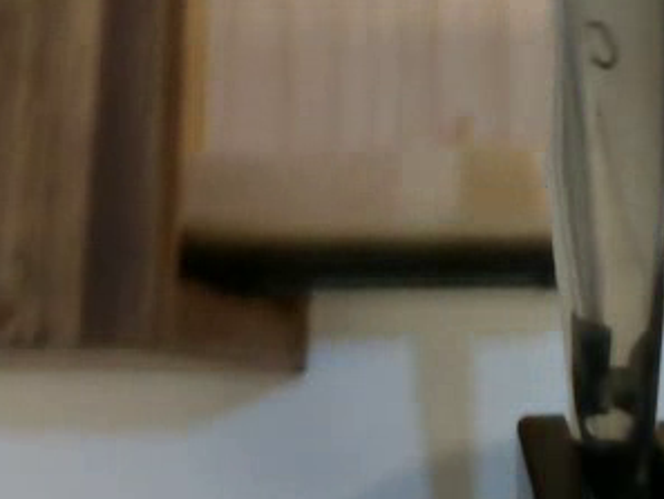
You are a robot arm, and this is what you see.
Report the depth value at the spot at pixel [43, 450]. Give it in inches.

16.8

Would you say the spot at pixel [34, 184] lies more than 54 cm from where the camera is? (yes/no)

no

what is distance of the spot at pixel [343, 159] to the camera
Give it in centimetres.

28.9

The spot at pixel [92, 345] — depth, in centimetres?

27.5

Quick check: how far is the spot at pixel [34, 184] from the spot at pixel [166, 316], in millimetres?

38

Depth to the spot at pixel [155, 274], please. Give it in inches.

10.9

